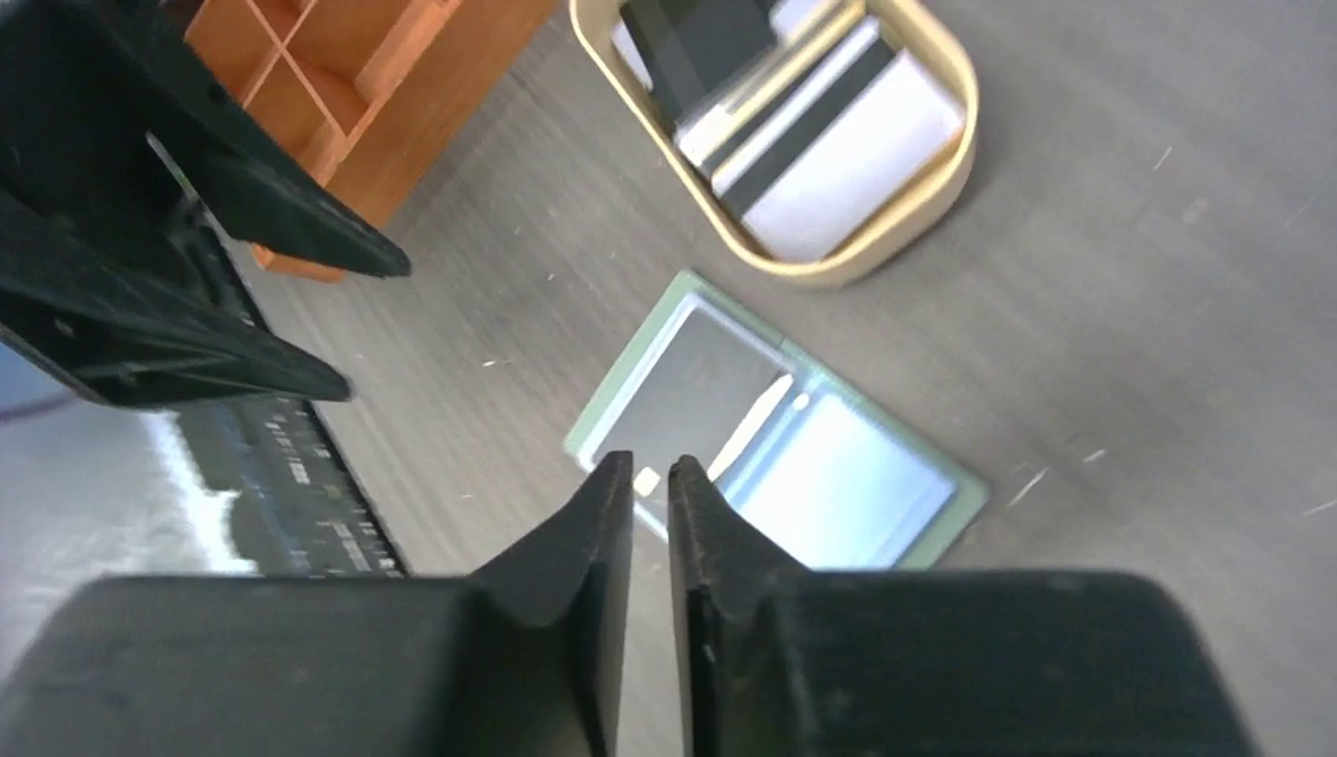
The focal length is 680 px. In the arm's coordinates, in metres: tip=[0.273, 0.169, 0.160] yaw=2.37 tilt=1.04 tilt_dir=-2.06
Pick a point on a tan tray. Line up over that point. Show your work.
Tan tray: pixel (852, 261)
Going straight down, the gripper lands at: (804, 464)
Offset right in the picture ~ 0.028 m
Offset up in the picture ~ 0.073 m
Picture right, in the arm's axes = (cos(yaw), sin(yaw)) = (cos(2.37), sin(2.37)) = (-0.717, 0.697)
Picture up, in the arm's axes = (-sin(yaw), cos(yaw)) = (-0.697, -0.717)
Move = offset right * picture right + offset up * picture up = 0.028 * (-0.717, 0.697) + 0.073 * (-0.697, -0.717) = (-0.071, -0.033) m
New position = tip + move = (0.273, 0.169) + (-0.071, -0.033) = (0.202, 0.136) m
Length of the move = sqrt((-0.071)**2 + (-0.033)**2) = 0.078 m
Lined up before the move (within 0.02 m)? 0.078 >= 0.02, so no
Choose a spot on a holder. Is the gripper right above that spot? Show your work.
Holder: pixel (860, 473)
Going straight down, the gripper lands at: (804, 464)
Offset right in the picture ~ 0.023 m
Offset up in the picture ~ -0.003 m
Picture right, in the arm's axes = (cos(yaw), sin(yaw)) = (cos(2.37), sin(2.37)) = (-0.717, 0.697)
Picture up, in the arm's axes = (-sin(yaw), cos(yaw)) = (-0.697, -0.717)
Move = offset right * picture right + offset up * picture up = 0.023 * (-0.717, 0.697) + (-0.003) * (-0.697, -0.717) = (-0.014, 0.018) m
New position = tip + move = (0.273, 0.169) + (-0.014, 0.018) = (0.259, 0.187) m
Length of the move = sqrt((-0.014)**2 + 0.018**2) = 0.023 m
Lined up (within 0.02 m)? 0.023 >= 0.02, so no
